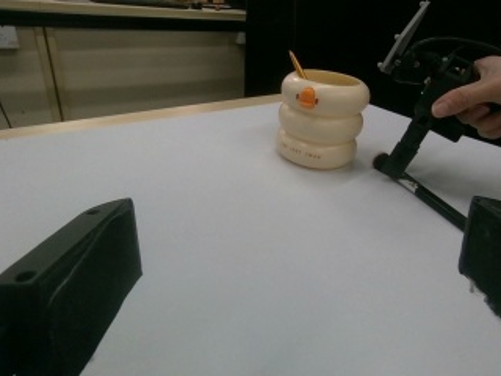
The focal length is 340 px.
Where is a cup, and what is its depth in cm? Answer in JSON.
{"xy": [321, 121], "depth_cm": 37.1}
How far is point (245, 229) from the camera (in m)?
0.29
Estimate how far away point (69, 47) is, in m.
1.34
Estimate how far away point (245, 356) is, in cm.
18.9
